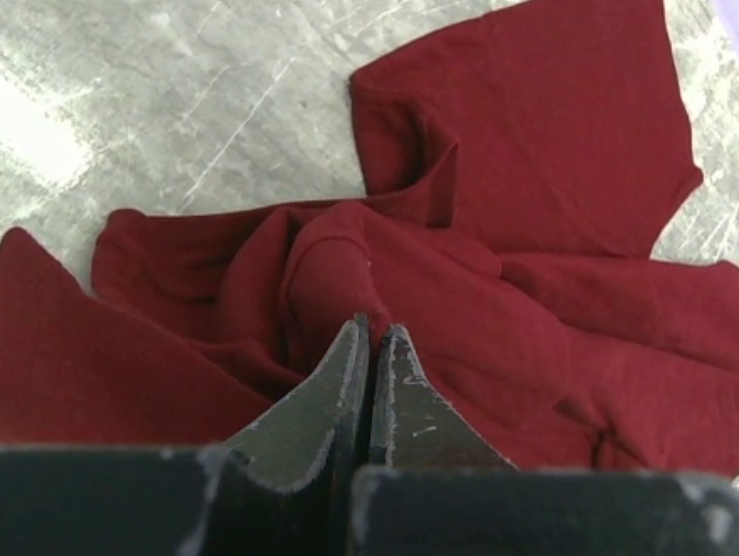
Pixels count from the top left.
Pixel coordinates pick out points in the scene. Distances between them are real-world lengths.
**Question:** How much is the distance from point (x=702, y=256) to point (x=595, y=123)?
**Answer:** About 17.5 cm apart.

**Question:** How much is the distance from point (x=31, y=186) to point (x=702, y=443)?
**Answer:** About 52.4 cm apart.

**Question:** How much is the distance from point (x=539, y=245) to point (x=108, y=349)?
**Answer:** About 27.3 cm apart.

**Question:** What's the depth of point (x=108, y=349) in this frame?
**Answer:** Maybe 26.3 cm.

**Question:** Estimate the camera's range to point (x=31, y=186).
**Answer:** Roughly 27.7 cm.

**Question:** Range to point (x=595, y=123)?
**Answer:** About 44.3 cm.

